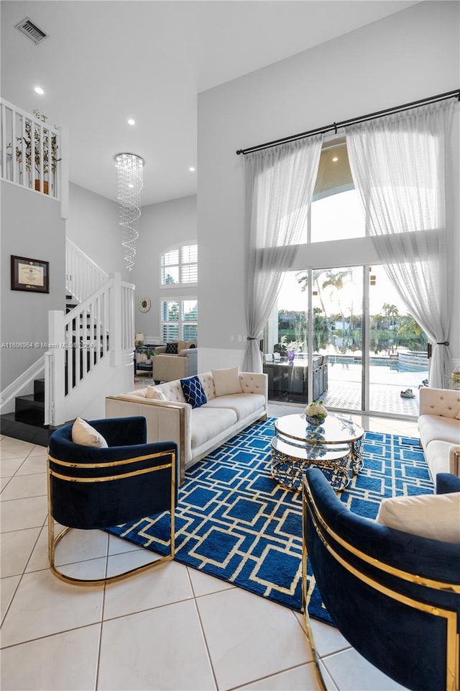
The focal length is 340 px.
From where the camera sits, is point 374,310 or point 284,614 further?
point 374,310

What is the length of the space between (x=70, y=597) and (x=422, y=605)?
1692 millimetres

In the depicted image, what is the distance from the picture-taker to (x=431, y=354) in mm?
4613

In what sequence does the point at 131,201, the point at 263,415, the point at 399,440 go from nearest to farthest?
the point at 399,440, the point at 263,415, the point at 131,201

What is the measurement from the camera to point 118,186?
9375 mm

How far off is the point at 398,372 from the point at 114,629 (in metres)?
4.78

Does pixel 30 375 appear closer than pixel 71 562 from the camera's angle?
No

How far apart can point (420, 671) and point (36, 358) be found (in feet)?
17.6

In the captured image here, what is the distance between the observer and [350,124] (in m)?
4.89

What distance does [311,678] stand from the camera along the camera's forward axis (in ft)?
4.50

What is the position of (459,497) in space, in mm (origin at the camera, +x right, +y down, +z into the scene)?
(756, 500, 1108)

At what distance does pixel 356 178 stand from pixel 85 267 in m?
5.36

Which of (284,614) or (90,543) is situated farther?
(90,543)

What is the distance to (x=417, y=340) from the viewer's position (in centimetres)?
488

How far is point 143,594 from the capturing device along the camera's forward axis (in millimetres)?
1778

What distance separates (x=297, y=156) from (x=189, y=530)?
540 centimetres

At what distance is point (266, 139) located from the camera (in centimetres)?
562

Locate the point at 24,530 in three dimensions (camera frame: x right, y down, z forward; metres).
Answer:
(-1.43, 1.28, 2.34)

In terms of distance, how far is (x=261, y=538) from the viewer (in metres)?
2.23

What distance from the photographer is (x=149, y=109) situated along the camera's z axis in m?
6.29

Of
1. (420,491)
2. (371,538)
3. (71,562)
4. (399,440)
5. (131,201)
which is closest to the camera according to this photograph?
(371,538)

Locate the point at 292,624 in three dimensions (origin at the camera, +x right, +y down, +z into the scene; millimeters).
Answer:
(296, 1326, 1604)

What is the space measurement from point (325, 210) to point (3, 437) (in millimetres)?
5652
